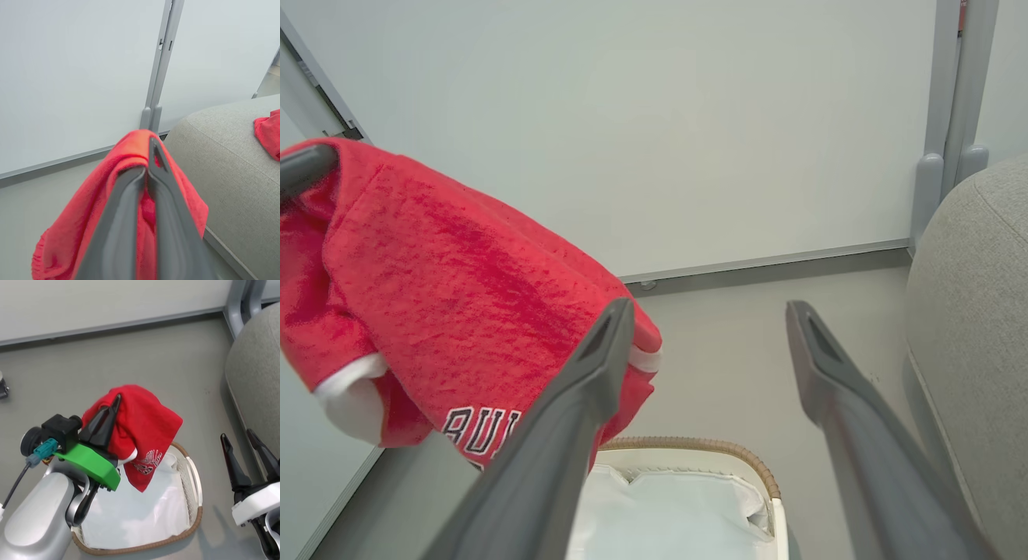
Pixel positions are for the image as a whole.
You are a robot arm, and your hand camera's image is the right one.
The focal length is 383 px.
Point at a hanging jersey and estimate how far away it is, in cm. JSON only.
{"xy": [431, 295], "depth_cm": 16.3}
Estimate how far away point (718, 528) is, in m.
0.422
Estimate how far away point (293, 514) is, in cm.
48.7
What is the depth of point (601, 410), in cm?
8.8
